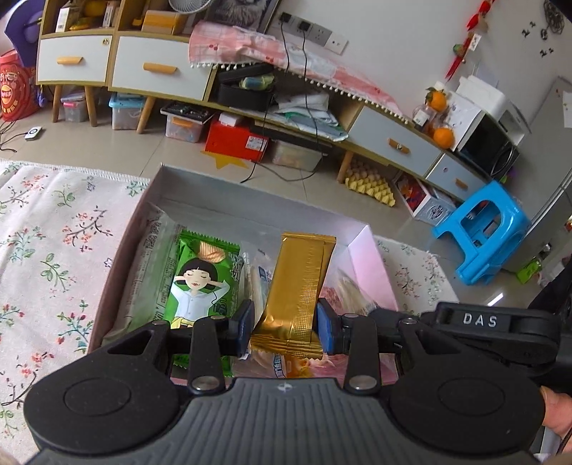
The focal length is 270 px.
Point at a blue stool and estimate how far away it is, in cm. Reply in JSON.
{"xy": [485, 254], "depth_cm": 98.0}
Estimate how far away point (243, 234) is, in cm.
28.4
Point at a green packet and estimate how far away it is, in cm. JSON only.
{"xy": [207, 277], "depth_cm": 17.8}
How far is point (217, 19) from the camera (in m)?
0.737
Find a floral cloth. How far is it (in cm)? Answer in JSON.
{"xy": [213, 42], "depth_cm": 64.8}
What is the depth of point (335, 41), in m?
0.879
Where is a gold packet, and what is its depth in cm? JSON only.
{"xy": [282, 330], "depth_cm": 12.3}
